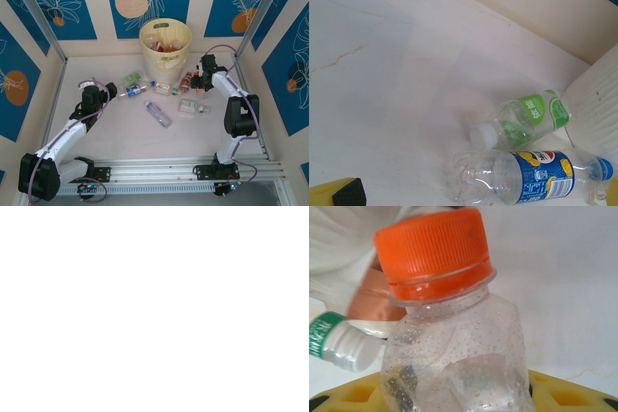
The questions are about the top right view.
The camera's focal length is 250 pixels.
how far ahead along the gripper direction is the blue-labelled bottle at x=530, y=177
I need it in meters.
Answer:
Around 0.124 m to go.
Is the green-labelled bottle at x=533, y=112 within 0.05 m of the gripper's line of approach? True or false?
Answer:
false
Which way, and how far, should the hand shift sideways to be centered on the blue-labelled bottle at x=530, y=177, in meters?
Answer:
Around 0.049 m to the right.
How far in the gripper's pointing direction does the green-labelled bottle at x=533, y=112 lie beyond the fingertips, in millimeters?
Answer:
The green-labelled bottle at x=533, y=112 is 200 mm ahead.
